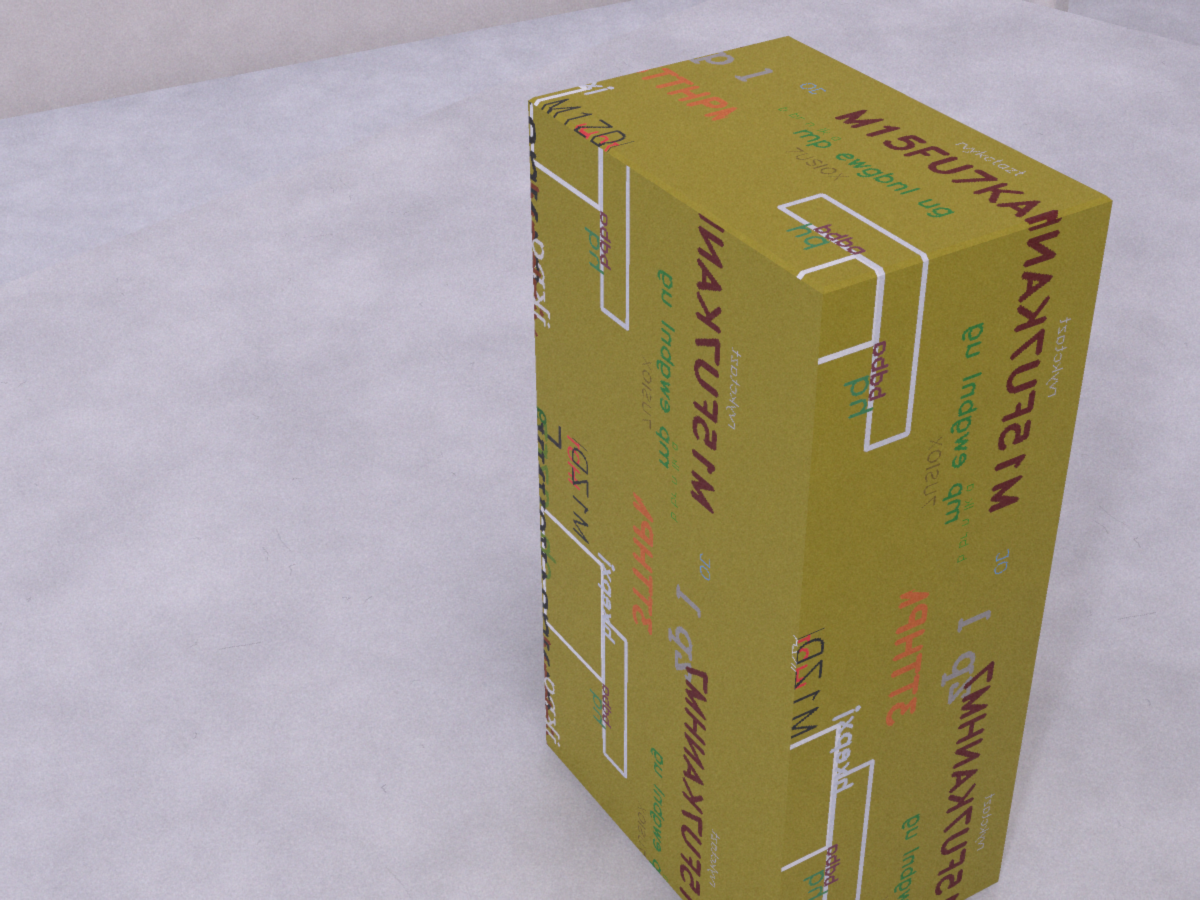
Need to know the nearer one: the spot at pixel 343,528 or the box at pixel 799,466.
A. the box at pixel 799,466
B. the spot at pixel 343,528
A. the box at pixel 799,466
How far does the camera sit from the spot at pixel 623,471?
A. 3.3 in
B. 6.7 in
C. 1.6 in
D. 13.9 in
D. 13.9 in
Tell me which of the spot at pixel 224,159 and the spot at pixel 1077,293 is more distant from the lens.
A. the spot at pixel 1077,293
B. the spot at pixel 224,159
B. the spot at pixel 224,159
